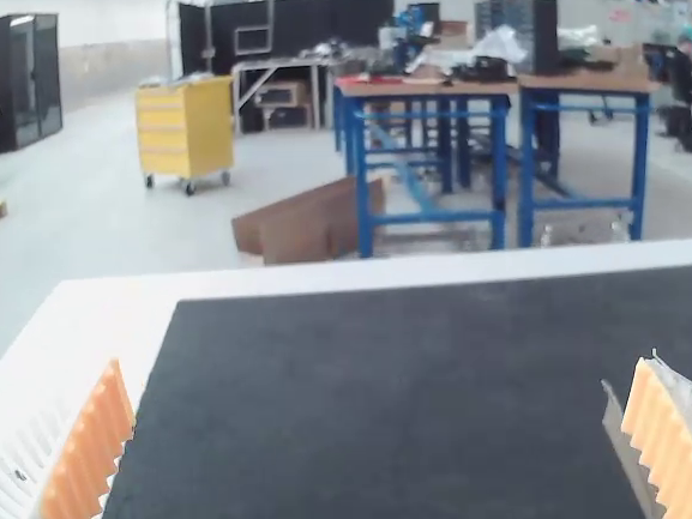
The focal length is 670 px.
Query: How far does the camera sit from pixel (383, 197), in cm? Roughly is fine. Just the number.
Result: 359
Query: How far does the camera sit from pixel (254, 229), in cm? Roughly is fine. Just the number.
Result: 287
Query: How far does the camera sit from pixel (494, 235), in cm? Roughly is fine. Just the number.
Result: 309
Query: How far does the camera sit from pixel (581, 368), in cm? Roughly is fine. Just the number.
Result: 73
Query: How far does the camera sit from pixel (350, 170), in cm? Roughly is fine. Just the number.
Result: 464
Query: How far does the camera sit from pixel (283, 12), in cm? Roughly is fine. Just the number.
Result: 700
